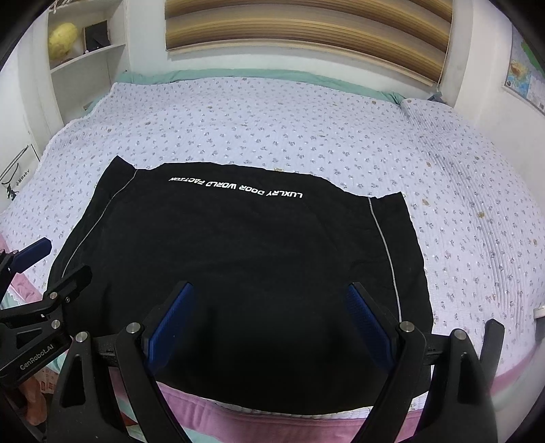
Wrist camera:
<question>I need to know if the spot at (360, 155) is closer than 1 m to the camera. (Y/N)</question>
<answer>Y</answer>
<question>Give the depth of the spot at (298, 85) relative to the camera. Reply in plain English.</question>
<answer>Along the camera's viewing axis, the spot at (298, 85) is 0.724 m out.</answer>
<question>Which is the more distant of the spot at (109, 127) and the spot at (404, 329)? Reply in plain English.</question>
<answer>Of the spot at (109, 127) and the spot at (404, 329), the camera is farther from the spot at (109, 127).</answer>
